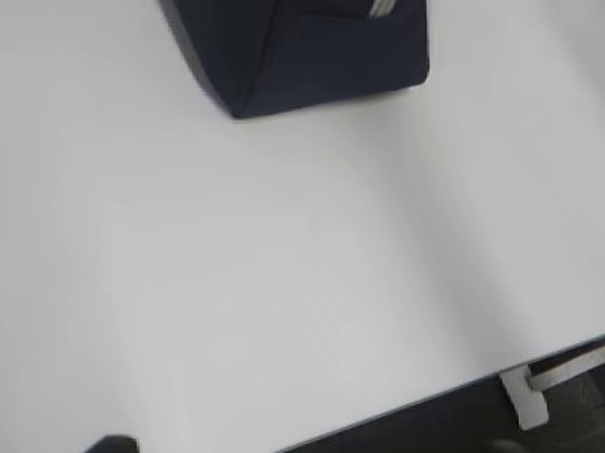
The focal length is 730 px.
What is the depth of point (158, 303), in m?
0.391
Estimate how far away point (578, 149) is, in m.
0.504
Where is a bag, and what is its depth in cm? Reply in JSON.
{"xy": [277, 54], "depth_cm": 39.9}
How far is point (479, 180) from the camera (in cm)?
47.4
